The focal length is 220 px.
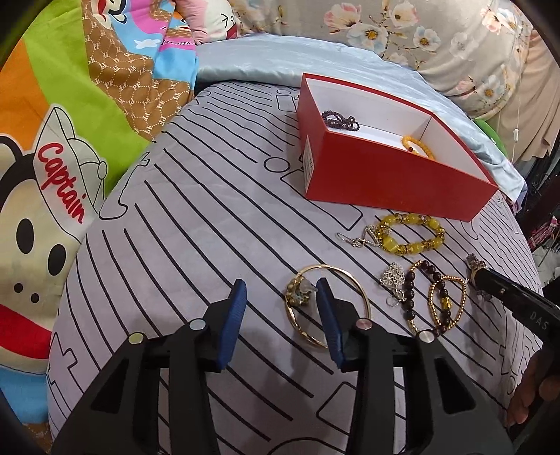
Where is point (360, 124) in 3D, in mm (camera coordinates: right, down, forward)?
(125, -160, 291)

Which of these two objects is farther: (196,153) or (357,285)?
(196,153)

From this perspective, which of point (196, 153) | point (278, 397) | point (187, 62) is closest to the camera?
point (278, 397)

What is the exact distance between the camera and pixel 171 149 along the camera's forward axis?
19.8 cm

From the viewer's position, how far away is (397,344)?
0.205 ft

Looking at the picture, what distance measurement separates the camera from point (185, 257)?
0.134 meters

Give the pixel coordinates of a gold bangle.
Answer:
(298, 292)

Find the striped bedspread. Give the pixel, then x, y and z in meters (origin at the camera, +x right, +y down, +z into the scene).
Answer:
(195, 224), at (-0.062, -0.002, 0.149)

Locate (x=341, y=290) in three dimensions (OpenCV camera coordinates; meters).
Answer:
(0.042, 0.043, 0.138)

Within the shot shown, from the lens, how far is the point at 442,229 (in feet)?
0.579

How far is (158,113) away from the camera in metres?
0.291

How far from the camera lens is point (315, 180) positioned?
16.2 centimetres

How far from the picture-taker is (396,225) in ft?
0.588

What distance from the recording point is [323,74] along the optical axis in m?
0.355

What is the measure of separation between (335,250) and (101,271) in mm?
176

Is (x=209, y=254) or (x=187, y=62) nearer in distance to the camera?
(x=209, y=254)

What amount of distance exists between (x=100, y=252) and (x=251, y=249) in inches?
4.78

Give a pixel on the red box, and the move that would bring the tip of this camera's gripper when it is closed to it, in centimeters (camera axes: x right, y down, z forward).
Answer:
(395, 177), offset (9.3, -7.5, 2.3)

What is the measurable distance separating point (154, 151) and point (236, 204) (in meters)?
0.126

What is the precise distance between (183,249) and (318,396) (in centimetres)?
12.8
